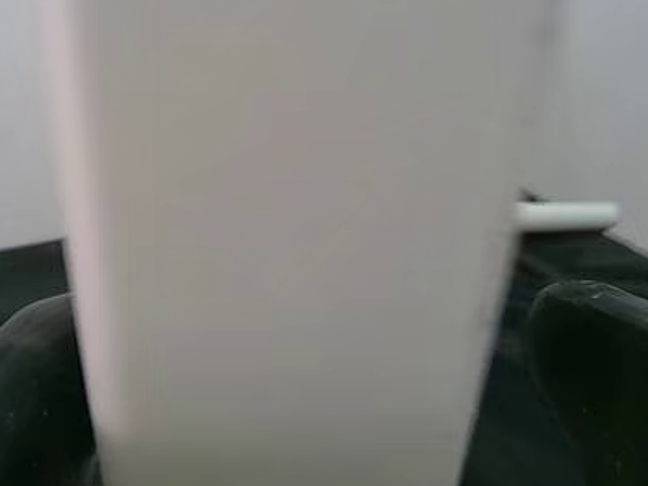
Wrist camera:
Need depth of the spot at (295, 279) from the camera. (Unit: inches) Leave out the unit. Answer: 2.4
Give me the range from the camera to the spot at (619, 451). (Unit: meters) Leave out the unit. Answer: 0.076
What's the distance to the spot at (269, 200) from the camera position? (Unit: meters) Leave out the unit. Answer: 0.058
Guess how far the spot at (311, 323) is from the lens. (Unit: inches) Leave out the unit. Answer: 2.4
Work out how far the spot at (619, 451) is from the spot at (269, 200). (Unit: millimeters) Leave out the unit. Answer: 51
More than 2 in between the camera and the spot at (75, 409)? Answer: Yes
